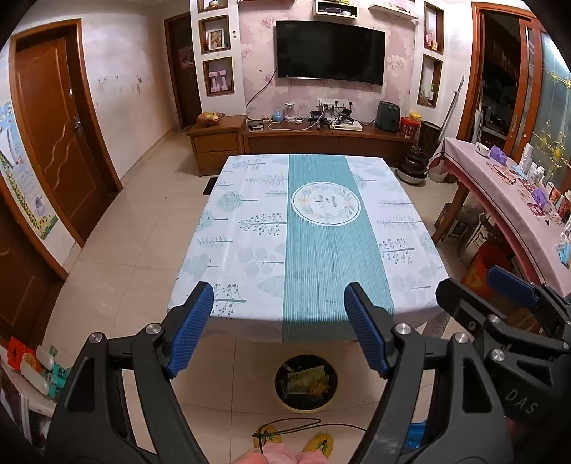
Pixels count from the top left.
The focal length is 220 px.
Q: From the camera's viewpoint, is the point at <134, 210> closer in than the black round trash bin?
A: no
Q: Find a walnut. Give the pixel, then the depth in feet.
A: no walnut visible
